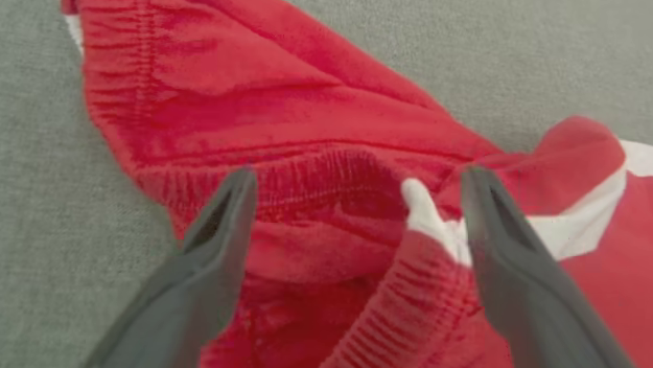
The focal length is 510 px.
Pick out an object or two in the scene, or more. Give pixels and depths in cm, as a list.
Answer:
- shorts [269,84]: 15.8 cm

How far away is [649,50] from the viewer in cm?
33.0

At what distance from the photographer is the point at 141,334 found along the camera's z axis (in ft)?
0.237

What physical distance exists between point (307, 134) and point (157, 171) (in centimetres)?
4.5

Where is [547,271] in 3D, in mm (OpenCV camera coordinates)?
(34, 13, 77)

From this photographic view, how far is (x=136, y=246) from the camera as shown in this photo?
15.9 cm

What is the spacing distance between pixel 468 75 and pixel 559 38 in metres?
0.091

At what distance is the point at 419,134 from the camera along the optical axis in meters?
0.176

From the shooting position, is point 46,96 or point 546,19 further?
point 546,19

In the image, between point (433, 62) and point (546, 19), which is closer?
point (433, 62)

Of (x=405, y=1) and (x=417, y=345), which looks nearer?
(x=417, y=345)

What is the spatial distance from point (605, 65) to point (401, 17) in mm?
143

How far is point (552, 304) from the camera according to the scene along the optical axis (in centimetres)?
7.2

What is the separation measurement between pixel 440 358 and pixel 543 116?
17.1 cm

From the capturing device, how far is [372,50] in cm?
22.6

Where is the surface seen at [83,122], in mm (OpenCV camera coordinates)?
(-79, -20, 168)

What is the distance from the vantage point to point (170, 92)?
0.148 m

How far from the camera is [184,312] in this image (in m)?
0.077
